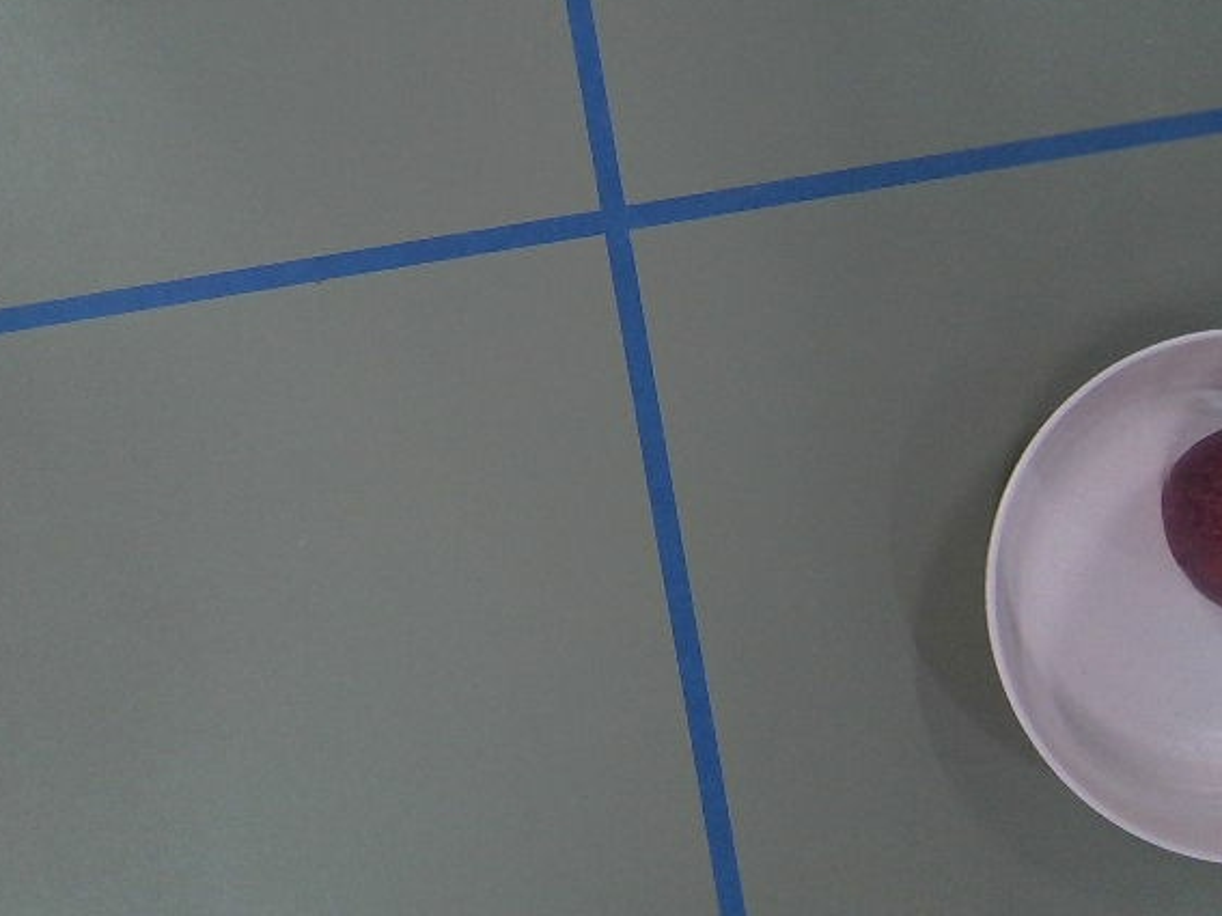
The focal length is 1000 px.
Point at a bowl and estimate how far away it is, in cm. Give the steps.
Position in the image: (1108, 647)
Endpoints: (1106, 369), (1106, 817)
Size in the image = 817 − 369 = 448 px
Real size ≈ 16.6 cm
Distance = focal length × real size / size in the image = 1000 × 16.6 / 448 = 37.1 cm
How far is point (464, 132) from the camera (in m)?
0.409
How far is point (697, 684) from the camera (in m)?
0.399
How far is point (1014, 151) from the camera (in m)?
0.407
